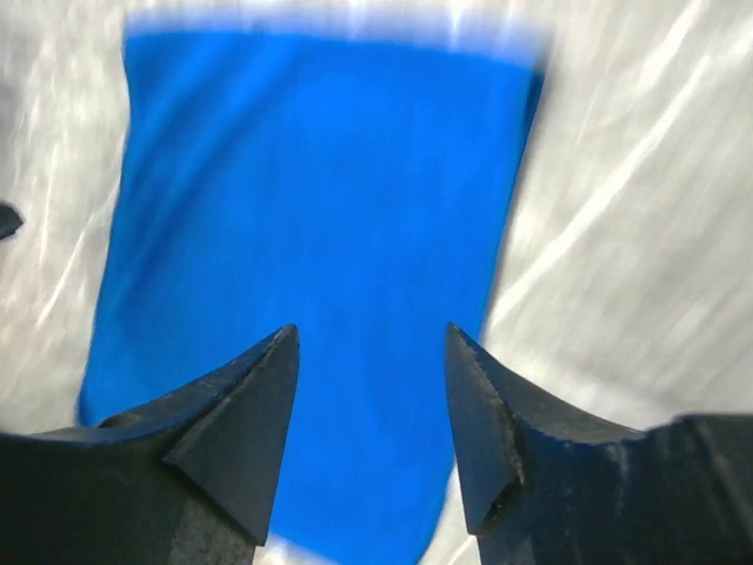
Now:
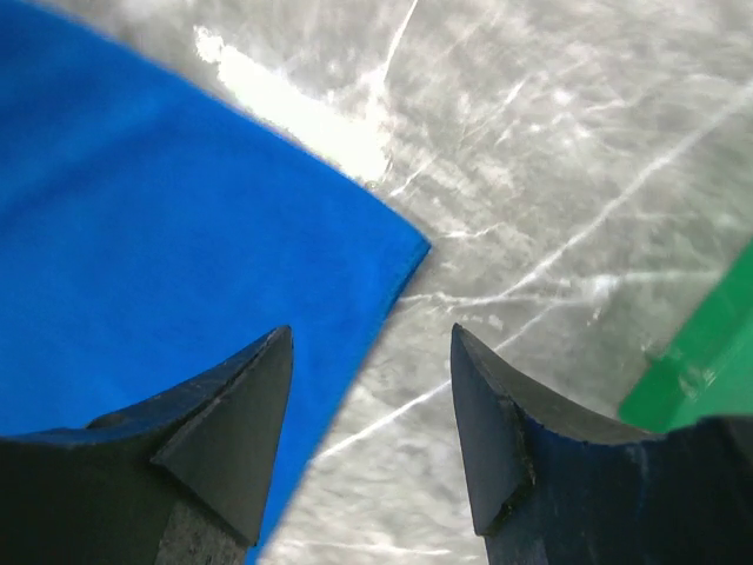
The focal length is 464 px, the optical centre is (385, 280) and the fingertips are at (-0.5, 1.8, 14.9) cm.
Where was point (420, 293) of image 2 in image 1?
[550, 124]
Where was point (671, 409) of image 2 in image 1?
out of view
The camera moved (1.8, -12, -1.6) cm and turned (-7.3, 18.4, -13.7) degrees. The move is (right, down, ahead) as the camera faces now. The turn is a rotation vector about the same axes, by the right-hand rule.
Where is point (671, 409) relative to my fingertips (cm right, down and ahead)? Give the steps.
Same point in image 1: out of view, so can't triangulate
Estimated depth ≈ 18.4 cm
Right of the camera ≈ 11.5 cm
Down from the camera ≈ 5.2 cm
From the fingertips = (right, down, depth) − fingertips = (11.5, 5.2, 18.4) − (-0.5, 1.8, 14.9) = (12.0, 3.4, 3.5) cm
Between the fingers? no
